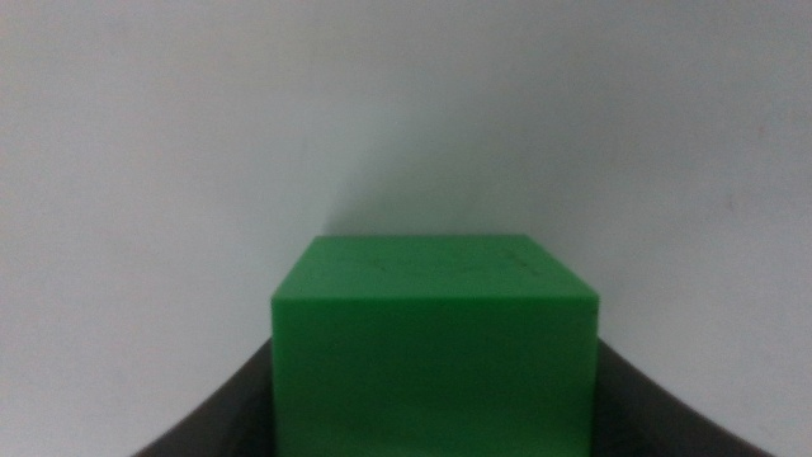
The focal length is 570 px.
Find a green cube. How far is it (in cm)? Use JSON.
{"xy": [435, 328], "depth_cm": 8.9}
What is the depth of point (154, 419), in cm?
14.8
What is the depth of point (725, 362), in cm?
15.6
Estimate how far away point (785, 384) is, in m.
0.16
